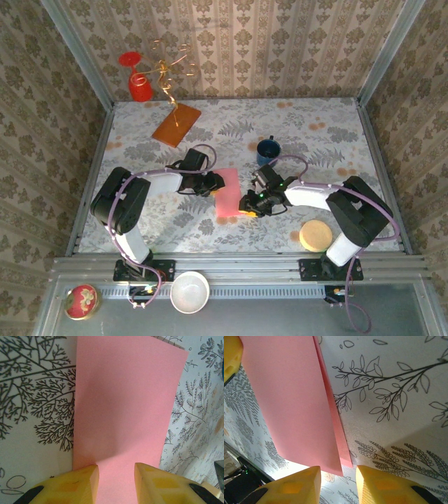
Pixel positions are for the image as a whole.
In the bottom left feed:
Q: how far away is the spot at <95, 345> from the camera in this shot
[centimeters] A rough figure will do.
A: Around 7 cm.
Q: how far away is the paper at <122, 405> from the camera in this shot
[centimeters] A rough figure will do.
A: Around 9 cm.
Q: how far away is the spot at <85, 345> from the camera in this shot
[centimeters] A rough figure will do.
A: Around 6 cm.
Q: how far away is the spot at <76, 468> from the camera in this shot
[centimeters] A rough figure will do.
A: Around 8 cm.
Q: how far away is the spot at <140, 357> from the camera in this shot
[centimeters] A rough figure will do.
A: Around 9 cm.
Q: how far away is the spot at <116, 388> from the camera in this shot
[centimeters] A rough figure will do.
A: Around 8 cm.
